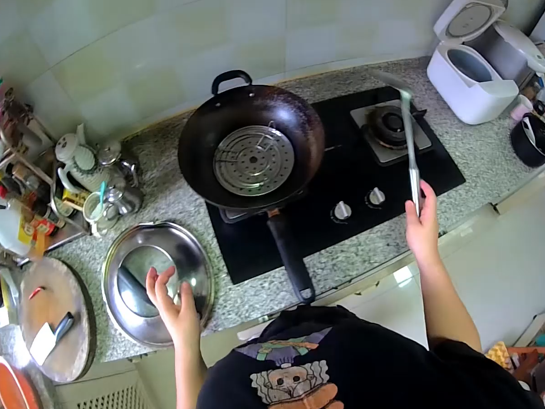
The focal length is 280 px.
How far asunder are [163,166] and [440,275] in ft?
2.341

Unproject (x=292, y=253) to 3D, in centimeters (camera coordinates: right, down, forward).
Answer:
(3.1, 8.0, 44.9)

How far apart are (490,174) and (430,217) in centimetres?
50.2

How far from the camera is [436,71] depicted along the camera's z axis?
0.723 meters

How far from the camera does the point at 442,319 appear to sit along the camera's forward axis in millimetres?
350

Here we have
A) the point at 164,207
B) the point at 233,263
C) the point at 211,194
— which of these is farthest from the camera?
the point at 164,207

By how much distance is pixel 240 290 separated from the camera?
24.09 inches

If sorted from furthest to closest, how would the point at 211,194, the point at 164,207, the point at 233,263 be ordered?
the point at 164,207 → the point at 233,263 → the point at 211,194

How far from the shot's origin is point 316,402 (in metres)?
0.200

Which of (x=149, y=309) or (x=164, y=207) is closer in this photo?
(x=149, y=309)

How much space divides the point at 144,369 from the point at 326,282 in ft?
3.987

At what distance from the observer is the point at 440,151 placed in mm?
720

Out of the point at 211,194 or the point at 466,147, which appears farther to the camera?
the point at 466,147

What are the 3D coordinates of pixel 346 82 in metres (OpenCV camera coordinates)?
(0.229, -0.395, 0.814)

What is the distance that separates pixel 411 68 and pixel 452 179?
46.9 centimetres

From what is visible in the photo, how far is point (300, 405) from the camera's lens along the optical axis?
200mm

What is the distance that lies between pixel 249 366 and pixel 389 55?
3.221 ft

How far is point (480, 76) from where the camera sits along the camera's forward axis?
0.659m

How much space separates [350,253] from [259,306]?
0.795ft

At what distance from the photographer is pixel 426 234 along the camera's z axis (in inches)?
16.04

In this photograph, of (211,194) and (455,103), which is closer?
(211,194)

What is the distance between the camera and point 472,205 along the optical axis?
64.9 cm

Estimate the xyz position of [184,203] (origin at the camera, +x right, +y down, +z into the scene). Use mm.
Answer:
(-230, -2, 698)
